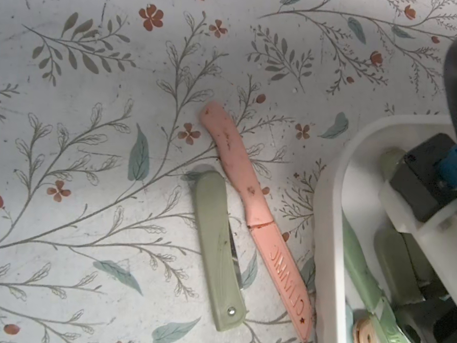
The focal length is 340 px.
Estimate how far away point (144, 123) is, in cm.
23.3
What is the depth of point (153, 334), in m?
0.224
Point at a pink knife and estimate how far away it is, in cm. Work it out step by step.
Location: (215, 119)
Endpoints: (209, 103), (311, 331)
Span in pixels = sqrt((311 - 209)**2 + (331 - 103)**2) = 250 px
Physical span ~ 16.7 cm
Depth = focal length * physical span / span in pixels = 340 * 16.7 / 250 = 22.7 cm
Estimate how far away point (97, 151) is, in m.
0.224
